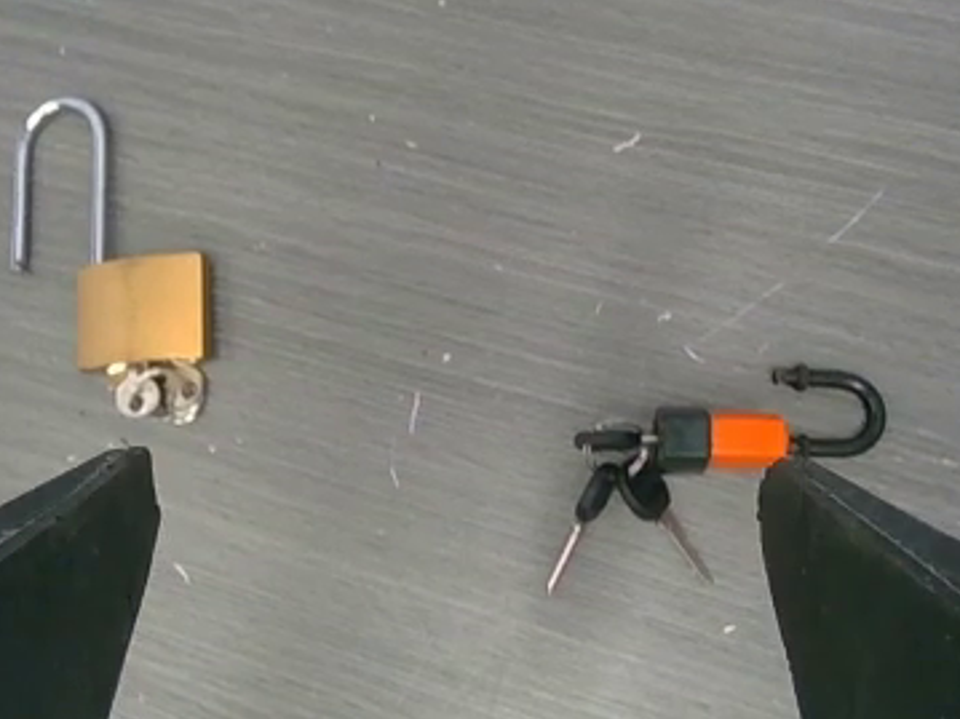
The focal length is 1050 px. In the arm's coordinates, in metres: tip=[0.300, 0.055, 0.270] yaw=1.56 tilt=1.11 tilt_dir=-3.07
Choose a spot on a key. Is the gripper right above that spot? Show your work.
Key: pixel (605, 479)
Going straight down, the gripper lands at: (575, 551)
Offset right in the picture ≈ 0.013 m
Offset up in the picture ≈ 0.025 m
Picture right, in the arm's axes = (cos(yaw), sin(yaw)) = (cos(1.56), sin(1.56)) = (0.011, 1.000)
Picture up, in the arm's axes = (-sin(yaw), cos(yaw)) = (-1.000, 0.011)
Move = offset right · picture right + offset up · picture up = 0.013 · (0.011, 1.000) + 0.025 · (-1.000, 0.011) = (-0.025, 0.013) m
Goal = tip + move = (0.300, 0.055) + (-0.025, 0.013) = (0.275, 0.068) m
Distance to move = √((-0.025)² + 0.013²) = 0.028 m
Lined up (within 0.02 m)? 0.028 ≥ 0.02, so no
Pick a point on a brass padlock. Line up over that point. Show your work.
Brass padlock: pixel (143, 319)
Going straight down, the gripper lands at: (575, 551)
Offset right in the picture ≈ -0.171 m
Offset up in the picture ≈ 0.093 m
Picture right, in the arm's axes = (cos(yaw), sin(yaw)) = (cos(1.56), sin(1.56)) = (0.011, 1.000)
Picture up, in the arm's axes = (-sin(yaw), cos(yaw)) = (-1.000, 0.011)
Move = offset right · picture right + offset up · picture up = -0.171 · (0.011, 1.000) + 0.093 · (-1.000, 0.011) = (-0.095, -0.170) m
Goal = tip + move = (0.300, 0.055) + (-0.095, -0.170) = (0.205, -0.115) m
Distance to move = √((-0.095)² + (-0.170)²) = 0.195 m
Lined up before moving (within 0.02 m)? 0.195 ≥ 0.02, so no
